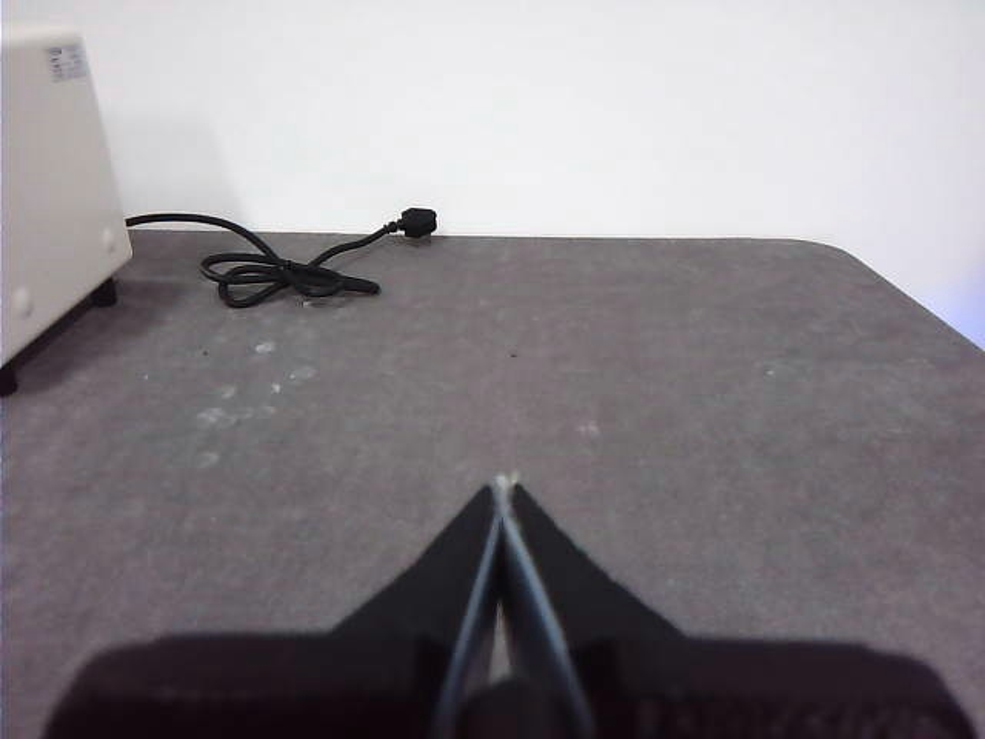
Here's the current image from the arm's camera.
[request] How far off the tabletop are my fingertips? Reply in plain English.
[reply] The tips are 15.4 centimetres up.
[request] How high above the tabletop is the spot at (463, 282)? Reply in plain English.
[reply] It's 0.0 centimetres up.
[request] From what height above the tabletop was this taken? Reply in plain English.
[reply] The camera is at 24.1 centimetres.
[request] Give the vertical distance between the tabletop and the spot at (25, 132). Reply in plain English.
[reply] It's 15.0 centimetres up.
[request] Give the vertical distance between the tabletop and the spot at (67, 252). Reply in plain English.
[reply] Its height is 6.6 centimetres.
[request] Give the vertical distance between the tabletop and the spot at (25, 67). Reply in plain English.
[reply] It's 18.7 centimetres up.
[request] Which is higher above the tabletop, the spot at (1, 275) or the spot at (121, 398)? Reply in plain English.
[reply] The spot at (1, 275) is higher.
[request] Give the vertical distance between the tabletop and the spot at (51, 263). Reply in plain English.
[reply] It's 6.5 centimetres up.
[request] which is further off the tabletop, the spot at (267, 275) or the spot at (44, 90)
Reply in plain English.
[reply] The spot at (44, 90) is higher.
